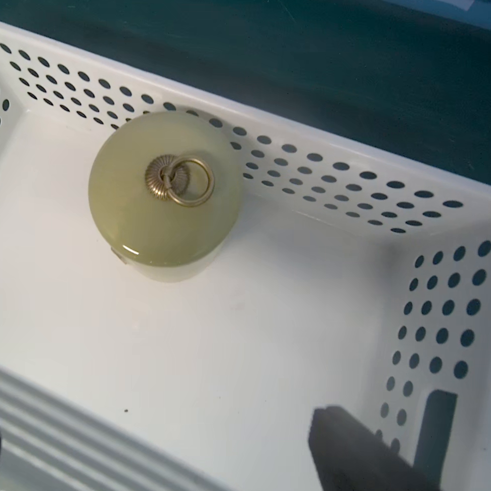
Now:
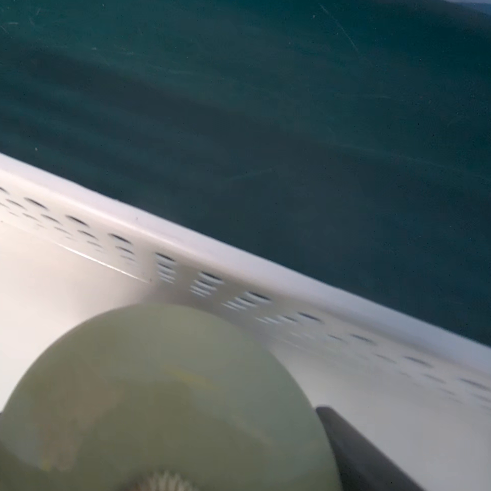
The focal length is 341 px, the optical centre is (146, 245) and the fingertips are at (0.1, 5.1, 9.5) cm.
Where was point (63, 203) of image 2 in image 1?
[121, 76]
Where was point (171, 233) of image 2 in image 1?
[177, 87]
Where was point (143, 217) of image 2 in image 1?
[162, 79]
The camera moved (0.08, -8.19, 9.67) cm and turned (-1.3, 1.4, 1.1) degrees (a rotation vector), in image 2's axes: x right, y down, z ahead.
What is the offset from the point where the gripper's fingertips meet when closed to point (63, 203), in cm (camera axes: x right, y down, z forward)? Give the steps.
In image 1: (121, 76)
Lens distortion: small, but non-square pixels can throw off triangulation
Depth by eye ≈ 9.1 cm
Right of the camera = (x − centre x) × depth ÷ focal length = (63 − 146) × 9.1 ÷ 341 = -2.2 cm
Down from the camera = (y − centre y) × depth ÷ focal length = (203 − 245) × 9.1 ÷ 341 = -1.1 cm
From the fingertips = (right, down, depth) − fingertips = (-2.2, -1.1, 9.1) − (0.1, 5.1, 9.5) = (-2.3, -6.2, -0.4) cm
Between the fingers? no
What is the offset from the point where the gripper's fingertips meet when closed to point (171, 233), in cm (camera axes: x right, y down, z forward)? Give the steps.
In image 1: (177, 87)
Lens distortion: small, but non-square pixels can throw off triangulation
Depth by eye ≈ 8.6 cm
Right of the camera = (x − centre x) × depth ÷ focal length = (171 − 146) × 8.6 ÷ 341 = 0.6 cm
Down from the camera = (y − centre y) × depth ÷ focal length = (233 − 245) × 8.6 ÷ 341 = -0.3 cm
From the fingertips = (right, down, depth) − fingertips = (0.6, -0.3, 8.6) − (0.1, 5.1, 9.5) = (0.5, -5.4, -0.9) cm
Between the fingers? no
